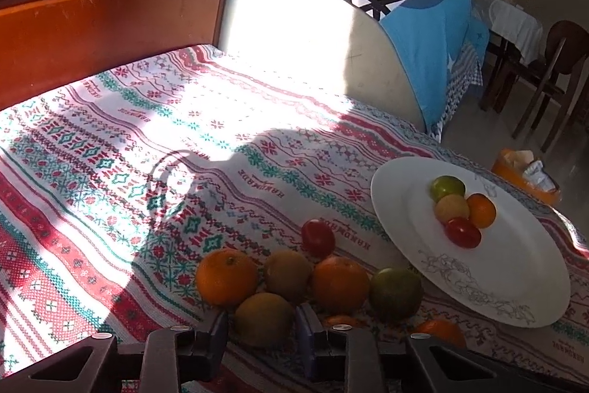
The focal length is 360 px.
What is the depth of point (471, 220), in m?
0.268
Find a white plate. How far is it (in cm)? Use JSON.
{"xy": [519, 269], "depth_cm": 24.4}
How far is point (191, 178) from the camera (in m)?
0.249
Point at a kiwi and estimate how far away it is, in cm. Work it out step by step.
Location: (264, 313)
Edges: (259, 348), (266, 293)
Apparent span = √((266 - 259)² + (348 - 293)²) = 55 px
Physical span ≈ 2.6 cm
Distance from the camera = focal length · physical span / apparent span = 360 · 2.6 / 55 = 17.0 cm
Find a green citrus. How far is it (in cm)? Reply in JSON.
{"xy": [396, 294], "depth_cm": 18.2}
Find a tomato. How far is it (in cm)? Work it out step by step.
Location: (318, 238)
Edges: (301, 241), (335, 237)
Apparent span = √((335 - 301)² + (241 - 237)²) = 34 px
Physical span ≈ 2.1 cm
Distance from the camera = focal length · physical span / apparent span = 360 · 2.1 / 34 = 22.2 cm
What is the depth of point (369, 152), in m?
0.342
